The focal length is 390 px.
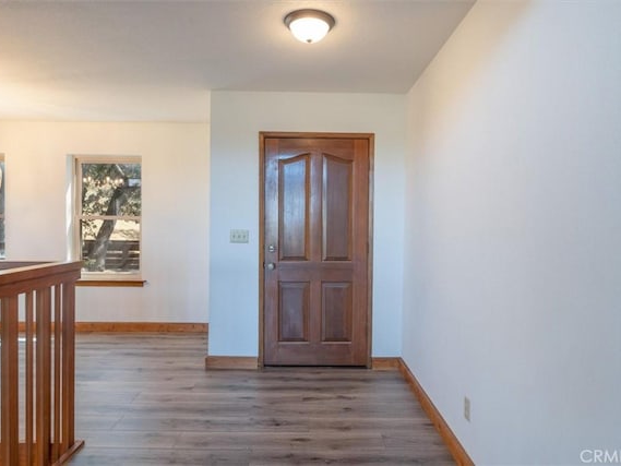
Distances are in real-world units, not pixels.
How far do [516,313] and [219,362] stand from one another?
2.53 m

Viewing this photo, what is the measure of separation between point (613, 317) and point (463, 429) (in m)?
1.24

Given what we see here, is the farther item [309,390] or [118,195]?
[118,195]

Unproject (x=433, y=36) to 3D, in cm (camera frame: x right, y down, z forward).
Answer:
(71, -113, 222)

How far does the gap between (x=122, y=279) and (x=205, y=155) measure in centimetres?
168

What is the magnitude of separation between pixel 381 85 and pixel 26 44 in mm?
2379

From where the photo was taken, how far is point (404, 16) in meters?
2.00

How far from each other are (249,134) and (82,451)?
2.40 m

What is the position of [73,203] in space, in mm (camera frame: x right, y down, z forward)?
(-2664, -332, 4421)

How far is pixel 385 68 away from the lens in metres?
2.70

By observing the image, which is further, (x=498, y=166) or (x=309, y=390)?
(x=309, y=390)

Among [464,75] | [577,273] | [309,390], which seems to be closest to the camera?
[577,273]

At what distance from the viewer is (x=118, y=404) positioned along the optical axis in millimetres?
2642

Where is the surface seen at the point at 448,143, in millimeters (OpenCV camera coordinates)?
(799, -520, 2248)

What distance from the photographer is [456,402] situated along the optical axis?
6.76 ft

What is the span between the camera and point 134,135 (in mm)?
4312

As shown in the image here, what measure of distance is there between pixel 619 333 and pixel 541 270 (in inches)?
14.0

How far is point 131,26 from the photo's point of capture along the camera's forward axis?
2.15 m

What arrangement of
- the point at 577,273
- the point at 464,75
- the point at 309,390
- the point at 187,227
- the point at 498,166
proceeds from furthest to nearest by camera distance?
the point at 187,227 > the point at 309,390 > the point at 464,75 > the point at 498,166 > the point at 577,273

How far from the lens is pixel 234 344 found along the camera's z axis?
331 centimetres

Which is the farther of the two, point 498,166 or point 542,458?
point 498,166

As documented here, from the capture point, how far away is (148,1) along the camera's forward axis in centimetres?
191

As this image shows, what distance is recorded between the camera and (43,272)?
1869mm
